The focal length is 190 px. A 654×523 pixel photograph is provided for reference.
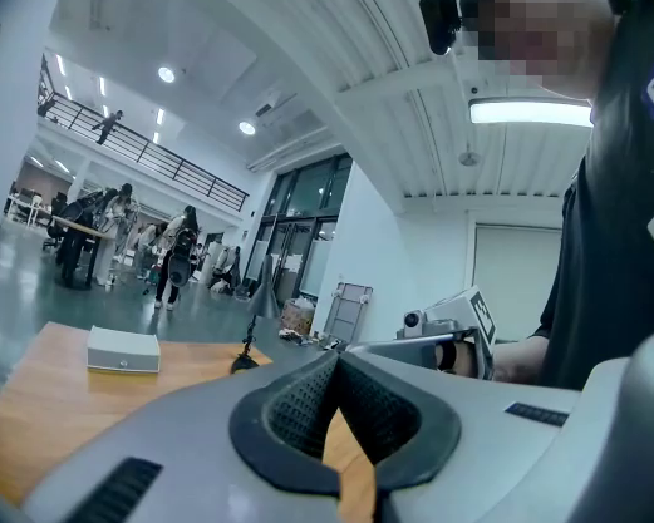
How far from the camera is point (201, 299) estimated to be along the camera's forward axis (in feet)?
11.08

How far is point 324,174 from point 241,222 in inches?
115.73

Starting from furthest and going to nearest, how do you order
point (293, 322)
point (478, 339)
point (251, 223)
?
1. point (251, 223)
2. point (293, 322)
3. point (478, 339)

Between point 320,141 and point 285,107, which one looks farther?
point 320,141

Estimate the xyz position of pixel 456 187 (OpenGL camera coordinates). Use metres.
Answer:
(1.768, 1.029, -2.184)

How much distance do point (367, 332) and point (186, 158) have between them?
6049 millimetres

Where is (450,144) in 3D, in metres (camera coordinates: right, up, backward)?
(1.268, 1.228, -1.565)

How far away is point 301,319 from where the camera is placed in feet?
10.58

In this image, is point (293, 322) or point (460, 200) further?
point (293, 322)

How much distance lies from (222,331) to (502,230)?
13.336ft

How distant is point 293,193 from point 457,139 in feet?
14.18

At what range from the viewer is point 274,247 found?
4892 millimetres

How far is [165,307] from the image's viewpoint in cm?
226.3

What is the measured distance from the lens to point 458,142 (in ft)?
4.86

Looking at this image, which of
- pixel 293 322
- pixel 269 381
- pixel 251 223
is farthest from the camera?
pixel 251 223

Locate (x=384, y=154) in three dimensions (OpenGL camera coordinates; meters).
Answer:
(0.686, 1.294, -2.045)

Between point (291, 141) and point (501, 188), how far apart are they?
4.58m

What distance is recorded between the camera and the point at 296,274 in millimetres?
4166

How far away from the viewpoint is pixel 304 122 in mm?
3768

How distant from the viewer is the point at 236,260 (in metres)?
5.07

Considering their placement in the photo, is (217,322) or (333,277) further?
(333,277)

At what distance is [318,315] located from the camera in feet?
10.40

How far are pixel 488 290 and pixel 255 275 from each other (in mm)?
5036
